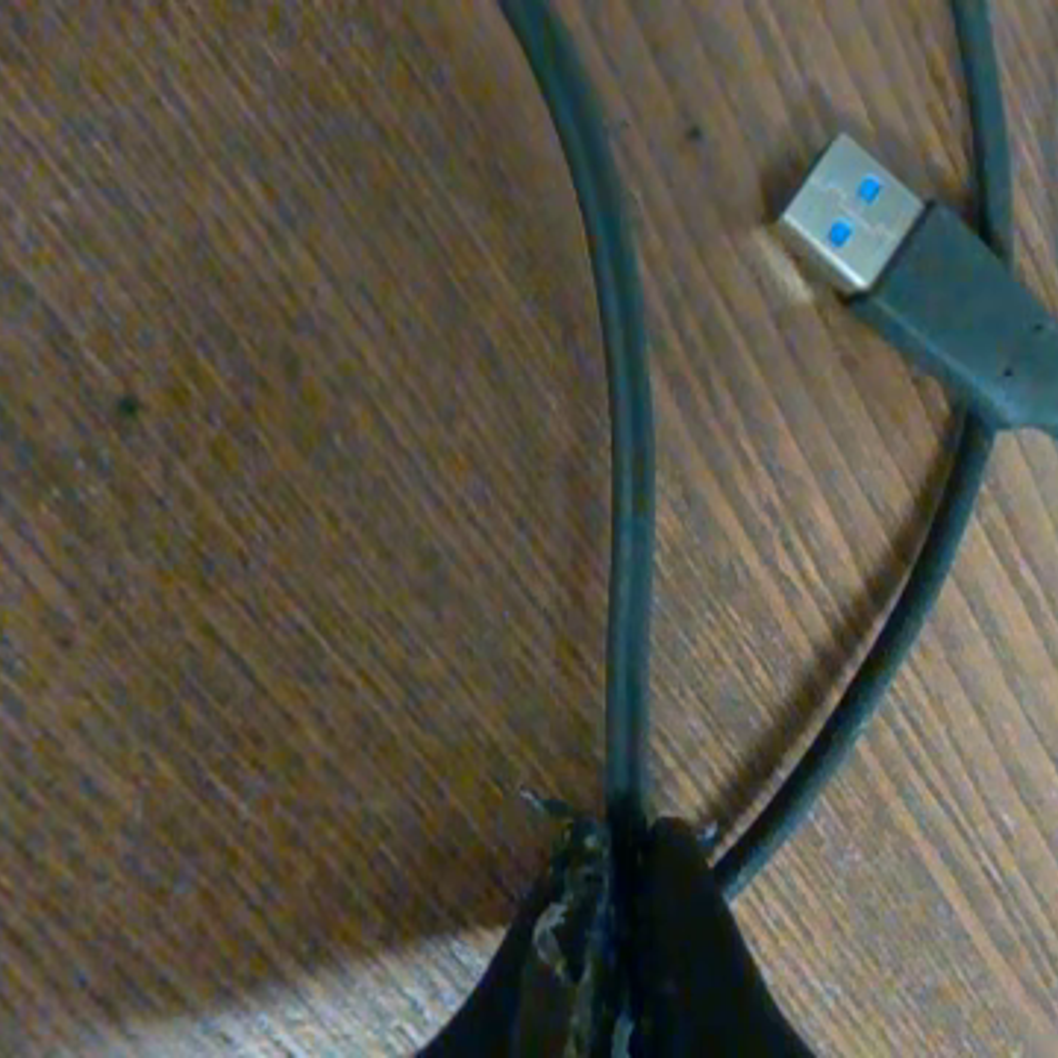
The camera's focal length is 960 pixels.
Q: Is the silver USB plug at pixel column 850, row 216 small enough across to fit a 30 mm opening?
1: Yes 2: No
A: 1
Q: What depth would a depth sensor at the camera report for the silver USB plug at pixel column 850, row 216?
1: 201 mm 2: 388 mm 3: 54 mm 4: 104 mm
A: 4
